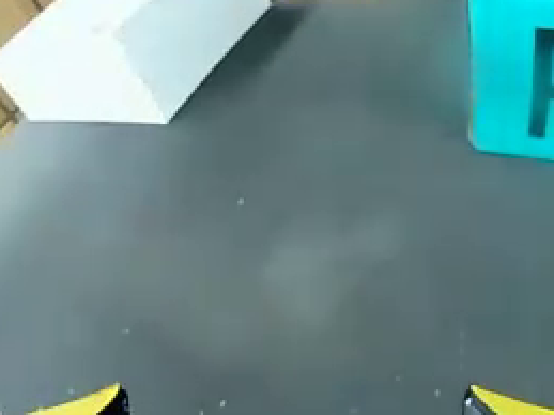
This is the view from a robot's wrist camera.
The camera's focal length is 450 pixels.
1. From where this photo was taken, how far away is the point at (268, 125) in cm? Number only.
47.5
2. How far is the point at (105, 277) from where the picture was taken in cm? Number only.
41.2
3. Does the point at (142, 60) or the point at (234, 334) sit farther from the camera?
point at (142, 60)
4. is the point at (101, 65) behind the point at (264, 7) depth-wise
no
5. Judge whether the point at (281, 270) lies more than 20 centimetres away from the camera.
yes
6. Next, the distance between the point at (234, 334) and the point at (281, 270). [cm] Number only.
6.3
